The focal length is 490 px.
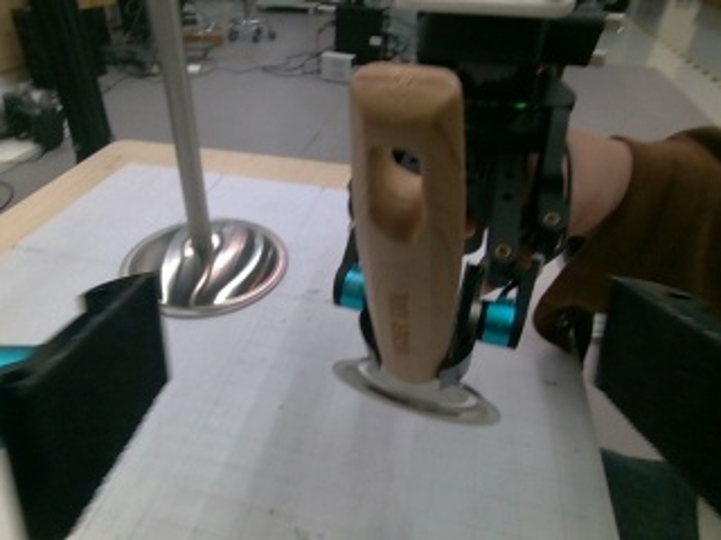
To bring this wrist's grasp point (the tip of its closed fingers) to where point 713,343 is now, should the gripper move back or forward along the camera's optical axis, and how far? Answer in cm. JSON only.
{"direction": "back", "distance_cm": 4.3}

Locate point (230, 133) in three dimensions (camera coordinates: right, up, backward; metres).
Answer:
(-0.597, 0.626, -2.200)

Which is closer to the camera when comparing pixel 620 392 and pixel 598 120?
pixel 620 392

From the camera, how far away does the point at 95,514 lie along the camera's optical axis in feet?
0.826

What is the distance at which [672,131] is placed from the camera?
243.7 cm

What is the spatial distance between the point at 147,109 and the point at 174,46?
7.911ft

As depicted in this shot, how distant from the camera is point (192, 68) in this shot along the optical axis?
9.882 feet

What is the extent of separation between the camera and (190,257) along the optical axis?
1.386 feet

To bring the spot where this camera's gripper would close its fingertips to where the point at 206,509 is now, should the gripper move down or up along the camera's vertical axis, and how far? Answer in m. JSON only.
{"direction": "down", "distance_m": 0.124}

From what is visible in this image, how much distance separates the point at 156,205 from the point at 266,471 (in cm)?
34.0

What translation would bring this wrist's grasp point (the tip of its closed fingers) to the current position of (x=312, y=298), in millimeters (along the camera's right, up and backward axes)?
(-44, -17, -294)

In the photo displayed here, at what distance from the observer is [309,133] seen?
7.364 ft

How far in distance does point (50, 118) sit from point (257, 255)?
2039 millimetres

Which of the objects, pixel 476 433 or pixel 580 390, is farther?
pixel 580 390

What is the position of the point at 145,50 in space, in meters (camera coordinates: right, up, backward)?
(-1.409, 1.439, -3.083)

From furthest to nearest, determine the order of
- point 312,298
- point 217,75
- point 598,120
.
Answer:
point 217,75
point 598,120
point 312,298

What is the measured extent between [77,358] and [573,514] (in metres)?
0.289

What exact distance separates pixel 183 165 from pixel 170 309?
0.374ft

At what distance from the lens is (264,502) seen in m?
0.265

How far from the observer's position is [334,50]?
2942 mm

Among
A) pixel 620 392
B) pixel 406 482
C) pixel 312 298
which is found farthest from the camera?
pixel 312 298

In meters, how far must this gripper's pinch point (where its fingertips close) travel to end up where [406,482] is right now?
0.206

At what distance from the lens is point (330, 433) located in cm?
30.5

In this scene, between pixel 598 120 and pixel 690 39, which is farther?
pixel 690 39

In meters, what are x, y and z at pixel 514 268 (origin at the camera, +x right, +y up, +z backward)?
(0.057, 0.000, -0.187)

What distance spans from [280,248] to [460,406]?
8.77 inches

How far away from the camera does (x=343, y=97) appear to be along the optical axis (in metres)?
2.688
